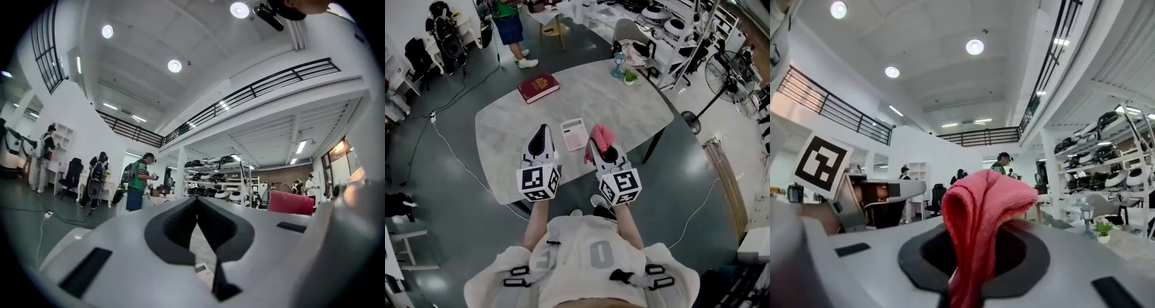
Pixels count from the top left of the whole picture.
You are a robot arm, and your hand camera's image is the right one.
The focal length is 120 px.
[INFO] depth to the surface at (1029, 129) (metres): 3.3
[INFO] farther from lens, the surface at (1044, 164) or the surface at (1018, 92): surface at (1044, 164)
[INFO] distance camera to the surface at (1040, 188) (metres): 1.8
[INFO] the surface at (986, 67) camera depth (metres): 4.4
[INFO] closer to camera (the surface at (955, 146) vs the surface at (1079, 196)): surface at (1079, 196)
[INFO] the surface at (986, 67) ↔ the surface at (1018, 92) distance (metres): 1.8
